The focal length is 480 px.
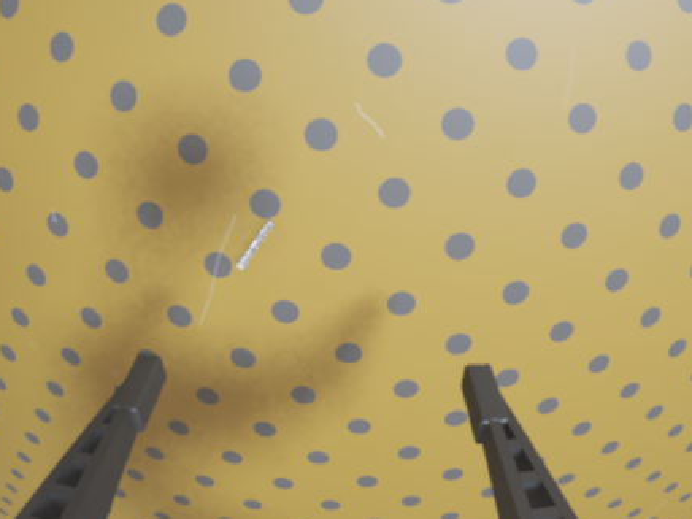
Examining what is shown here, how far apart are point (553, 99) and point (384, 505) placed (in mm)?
254

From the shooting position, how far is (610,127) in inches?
6.61

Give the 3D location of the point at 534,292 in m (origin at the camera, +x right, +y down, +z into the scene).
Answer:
(0.084, 0.016, 0.204)

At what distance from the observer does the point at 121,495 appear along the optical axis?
29.7 cm

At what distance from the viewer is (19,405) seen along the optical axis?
0.851ft

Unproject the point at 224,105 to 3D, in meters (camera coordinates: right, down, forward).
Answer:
(-0.046, -0.057, 0.170)

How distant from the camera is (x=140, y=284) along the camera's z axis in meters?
0.209

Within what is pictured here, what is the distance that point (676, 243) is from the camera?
19.1 cm

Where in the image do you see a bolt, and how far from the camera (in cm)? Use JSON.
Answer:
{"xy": [254, 246], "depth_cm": 19.3}

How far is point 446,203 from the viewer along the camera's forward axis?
186mm

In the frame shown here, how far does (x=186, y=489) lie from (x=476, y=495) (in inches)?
7.37

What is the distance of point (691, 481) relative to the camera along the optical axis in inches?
11.29

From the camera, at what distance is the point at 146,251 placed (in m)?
0.201
